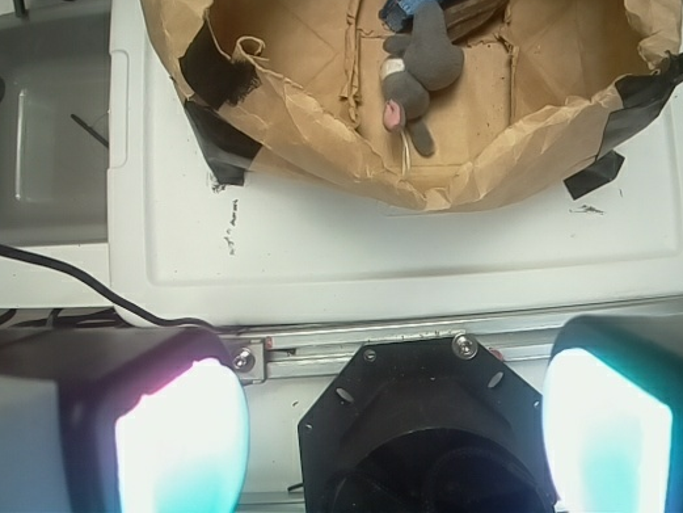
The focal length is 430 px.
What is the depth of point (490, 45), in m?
0.292
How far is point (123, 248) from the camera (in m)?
0.292
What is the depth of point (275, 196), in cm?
29.2
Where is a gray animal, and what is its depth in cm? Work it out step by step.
Position in the image: (425, 63)
Endpoints: (397, 130), (440, 8)
Apparent size = √((440 − 397)² + (130 − 8)²) = 129 px
Actual size ≈ 8.1 cm
Distance = focal length × actual size / apparent size = 430 × 8.1 / 129 = 27.0 cm
